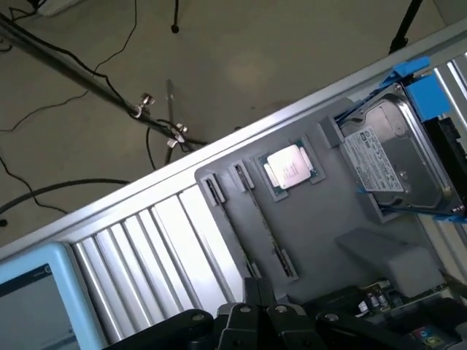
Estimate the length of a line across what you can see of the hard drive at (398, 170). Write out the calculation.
True span ≈ 9.8 cm
Edge pixels: (364, 104), (420, 211)
Span in pixels = √((420 − 364)² + (211 − 104)²) = 121 px
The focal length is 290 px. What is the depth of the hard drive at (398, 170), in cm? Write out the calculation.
Distance from the camera = focal length × true span ÷ span in pixels = 290 × 9.8 ÷ 121 = 23.5 cm
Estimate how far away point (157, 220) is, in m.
0.35
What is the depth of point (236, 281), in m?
0.34
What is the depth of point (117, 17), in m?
1.27
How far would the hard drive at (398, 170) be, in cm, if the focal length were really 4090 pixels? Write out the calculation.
Distance from the camera = focal length × true span ÷ span in pixels = 4090 × 9.8 ÷ 121 = 331.3 cm
